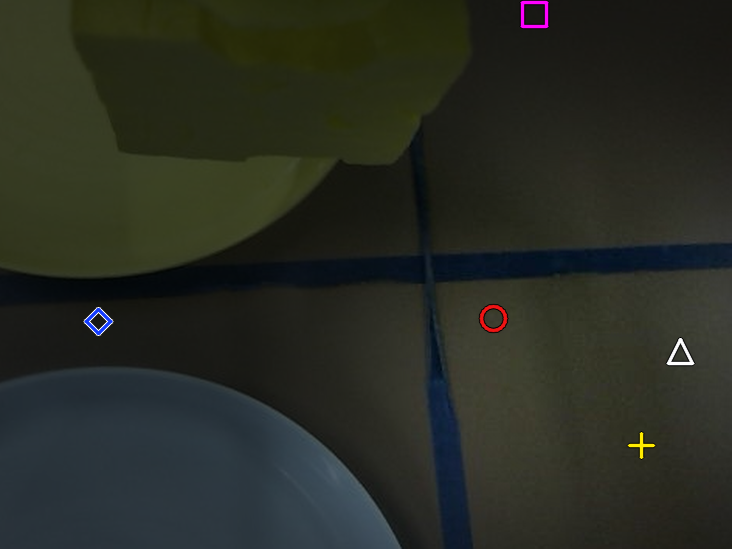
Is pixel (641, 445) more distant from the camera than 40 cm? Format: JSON {"answer": false}
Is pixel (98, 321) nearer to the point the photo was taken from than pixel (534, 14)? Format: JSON {"answer": true}
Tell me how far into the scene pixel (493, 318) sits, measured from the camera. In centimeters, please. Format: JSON {"answer_cm": 25.7}
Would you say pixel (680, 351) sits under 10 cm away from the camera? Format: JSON {"answer": false}
